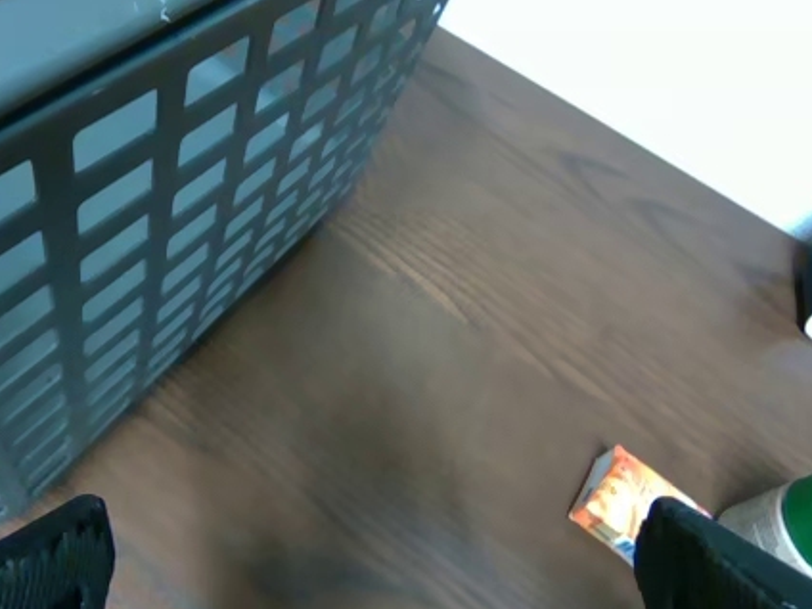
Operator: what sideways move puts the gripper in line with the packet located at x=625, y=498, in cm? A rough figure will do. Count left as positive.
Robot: -15
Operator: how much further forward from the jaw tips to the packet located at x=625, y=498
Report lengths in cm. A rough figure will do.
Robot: 21
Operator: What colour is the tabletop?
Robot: The tabletop is brown with a wood grain.
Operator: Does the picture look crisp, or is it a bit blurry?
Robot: It looks a bit soft and blurry overall.
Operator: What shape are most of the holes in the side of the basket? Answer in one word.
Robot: Rectangular
